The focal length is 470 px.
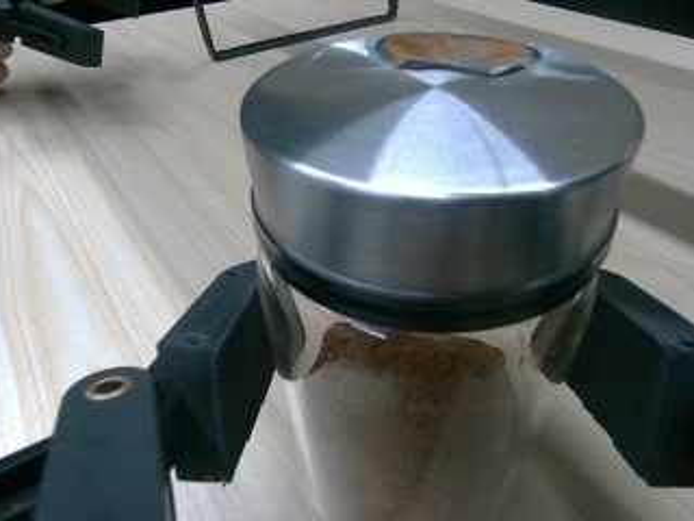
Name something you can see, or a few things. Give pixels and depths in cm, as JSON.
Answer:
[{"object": "jar", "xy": [441, 163], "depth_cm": 5.5}]

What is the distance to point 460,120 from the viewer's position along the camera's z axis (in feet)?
0.204

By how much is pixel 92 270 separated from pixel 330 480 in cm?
17.5

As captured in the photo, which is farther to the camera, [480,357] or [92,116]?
[92,116]

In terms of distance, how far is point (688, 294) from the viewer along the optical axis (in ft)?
0.629

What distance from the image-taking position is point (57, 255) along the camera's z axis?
0.755 ft

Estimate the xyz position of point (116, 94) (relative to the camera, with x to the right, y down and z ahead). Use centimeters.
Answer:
(-18.1, -13.0, 37.8)

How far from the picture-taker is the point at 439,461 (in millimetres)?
78

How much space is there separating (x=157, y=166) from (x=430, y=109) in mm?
262

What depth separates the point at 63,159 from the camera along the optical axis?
0.300 metres

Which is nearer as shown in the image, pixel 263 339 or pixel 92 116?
pixel 263 339

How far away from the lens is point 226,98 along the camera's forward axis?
1.202 ft

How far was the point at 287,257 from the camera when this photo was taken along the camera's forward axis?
66 millimetres

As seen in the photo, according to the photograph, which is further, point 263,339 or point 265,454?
point 265,454

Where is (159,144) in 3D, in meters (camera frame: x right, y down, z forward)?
(-0.121, -0.076, 0.313)

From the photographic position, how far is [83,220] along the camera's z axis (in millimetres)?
251

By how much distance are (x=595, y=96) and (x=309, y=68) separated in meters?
0.044

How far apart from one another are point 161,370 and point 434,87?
0.191 feet
